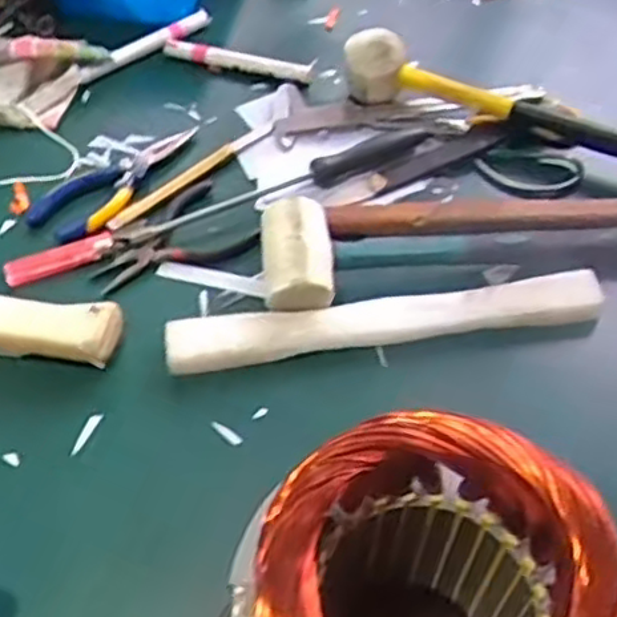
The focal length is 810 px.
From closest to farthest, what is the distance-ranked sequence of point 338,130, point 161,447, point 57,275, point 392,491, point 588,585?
point 588,585, point 392,491, point 161,447, point 57,275, point 338,130

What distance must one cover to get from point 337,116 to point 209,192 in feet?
0.43

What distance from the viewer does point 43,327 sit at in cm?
53.2

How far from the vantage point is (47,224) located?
62.6 centimetres

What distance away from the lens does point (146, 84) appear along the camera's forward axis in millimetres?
763

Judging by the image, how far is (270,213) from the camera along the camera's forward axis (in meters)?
0.57

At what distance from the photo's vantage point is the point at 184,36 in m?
0.79

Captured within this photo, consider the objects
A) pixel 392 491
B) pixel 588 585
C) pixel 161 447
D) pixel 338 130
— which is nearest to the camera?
pixel 588 585

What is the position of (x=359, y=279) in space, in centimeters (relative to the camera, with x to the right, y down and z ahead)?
(3.7, -2.1, 59.0)

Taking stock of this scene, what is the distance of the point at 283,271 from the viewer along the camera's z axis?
1.775 ft

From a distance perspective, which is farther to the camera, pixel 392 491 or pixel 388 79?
pixel 388 79

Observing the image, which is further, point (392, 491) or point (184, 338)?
point (184, 338)

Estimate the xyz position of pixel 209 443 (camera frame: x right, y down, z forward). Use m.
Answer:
(-0.063, 0.086, 0.521)

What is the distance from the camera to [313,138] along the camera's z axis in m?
0.69

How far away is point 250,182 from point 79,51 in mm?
206

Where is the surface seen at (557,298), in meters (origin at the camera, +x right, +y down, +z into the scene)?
(0.174, -0.007, 0.565)

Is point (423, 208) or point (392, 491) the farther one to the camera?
point (423, 208)

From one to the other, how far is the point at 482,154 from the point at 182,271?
275 mm

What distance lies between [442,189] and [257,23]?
0.36 metres

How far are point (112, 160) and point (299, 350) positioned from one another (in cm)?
24.9

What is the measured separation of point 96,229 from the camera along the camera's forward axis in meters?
0.62

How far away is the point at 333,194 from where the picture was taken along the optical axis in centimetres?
64.6

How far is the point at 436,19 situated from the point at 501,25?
0.08m
